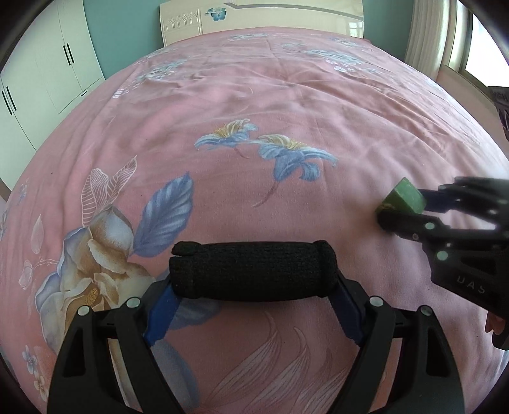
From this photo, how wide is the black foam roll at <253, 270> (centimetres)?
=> 3.1 centimetres.
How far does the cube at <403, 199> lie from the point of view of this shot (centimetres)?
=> 11.1 centimetres.
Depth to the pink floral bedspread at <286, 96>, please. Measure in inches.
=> 9.6 inches.
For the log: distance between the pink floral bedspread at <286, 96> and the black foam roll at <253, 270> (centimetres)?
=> 25.3 centimetres.
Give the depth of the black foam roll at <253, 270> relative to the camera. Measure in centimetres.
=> 9.0 centimetres.
